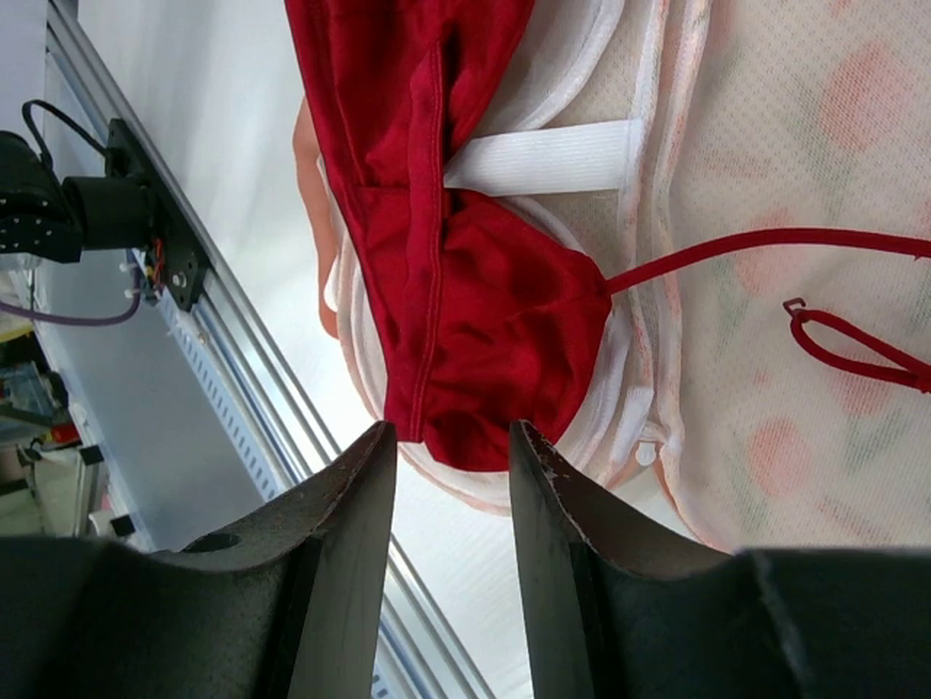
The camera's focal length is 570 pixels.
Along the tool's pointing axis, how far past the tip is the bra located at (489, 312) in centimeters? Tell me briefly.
7 cm forward.
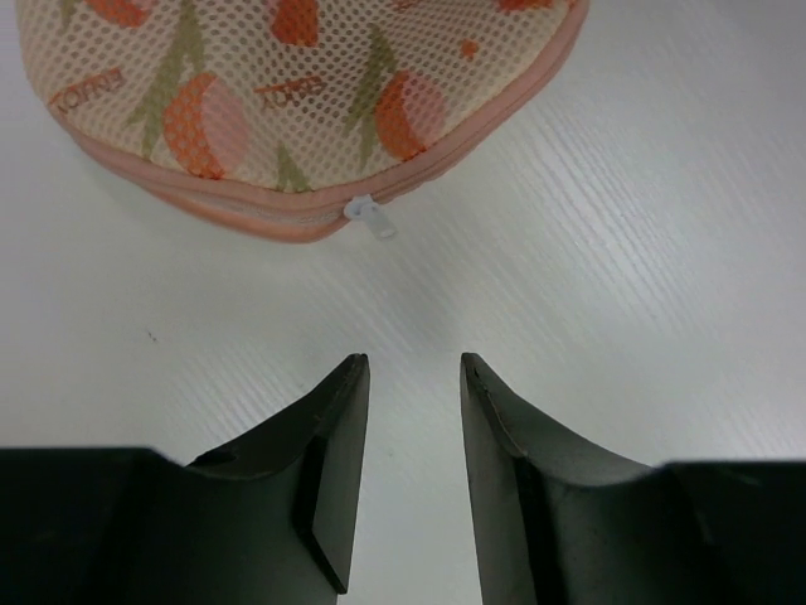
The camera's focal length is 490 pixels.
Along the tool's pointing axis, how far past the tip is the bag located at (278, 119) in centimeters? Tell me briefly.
6 cm forward.
